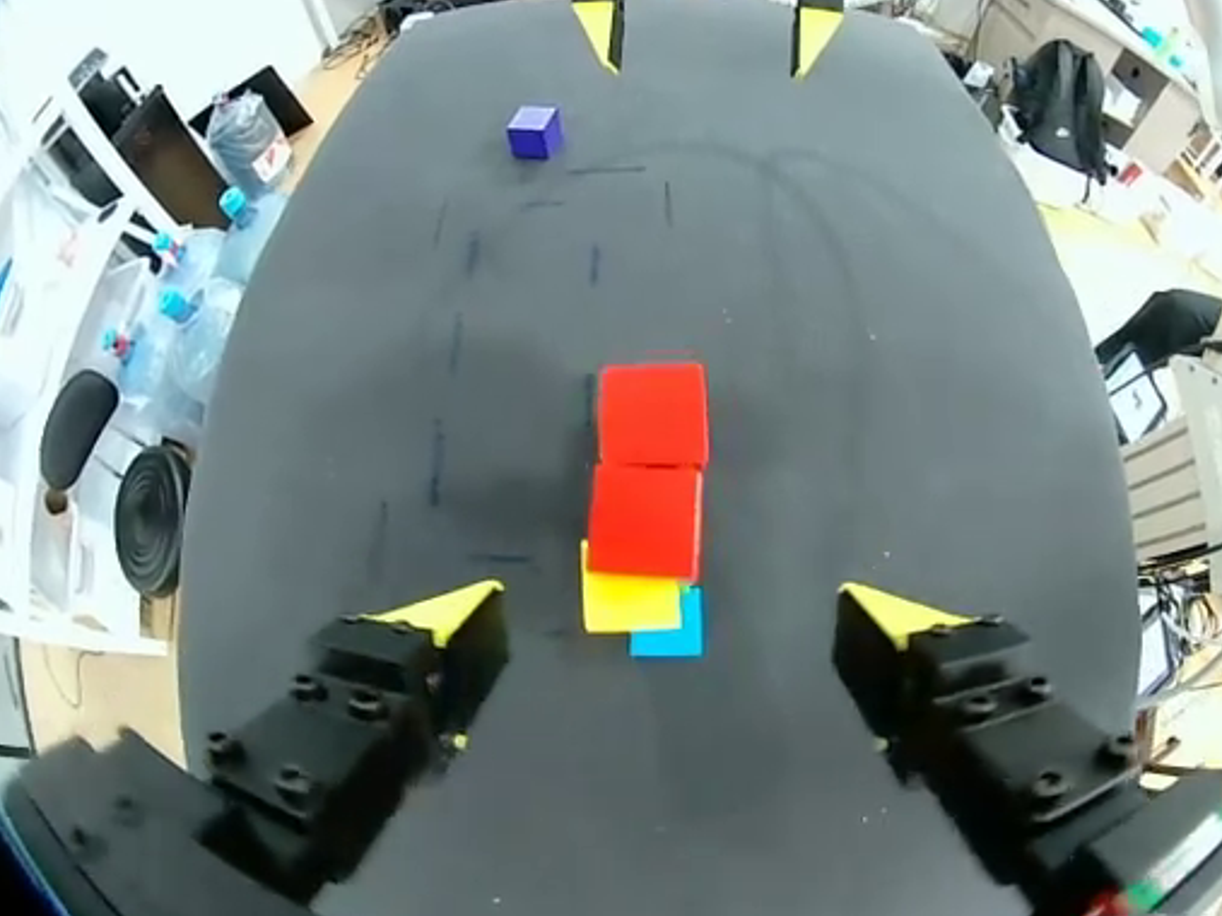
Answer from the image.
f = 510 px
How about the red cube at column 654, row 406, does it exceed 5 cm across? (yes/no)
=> No.
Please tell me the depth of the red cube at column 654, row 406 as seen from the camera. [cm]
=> 14.5 cm.
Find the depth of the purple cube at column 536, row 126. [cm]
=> 31.9 cm.
